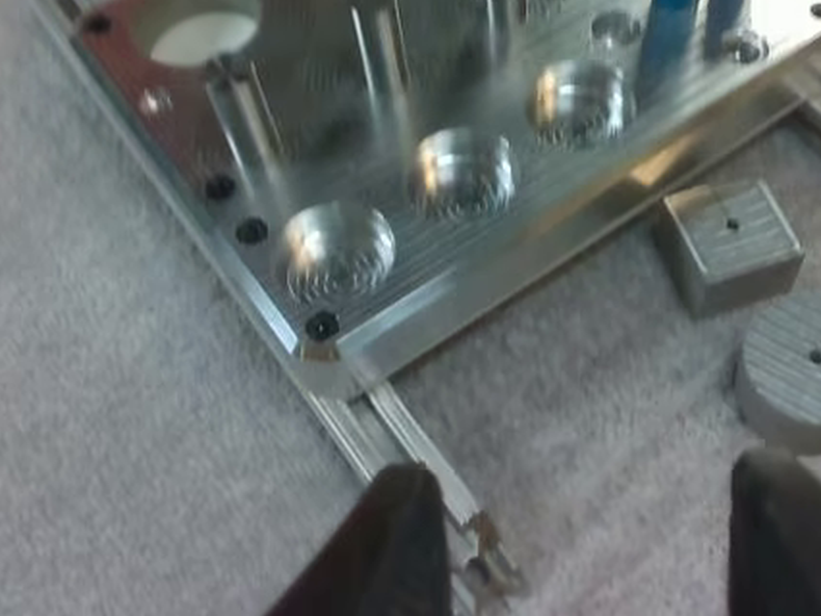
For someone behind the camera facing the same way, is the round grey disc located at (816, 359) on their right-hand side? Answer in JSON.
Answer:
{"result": "yes"}
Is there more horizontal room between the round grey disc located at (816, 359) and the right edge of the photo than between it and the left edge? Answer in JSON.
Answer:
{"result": "no"}
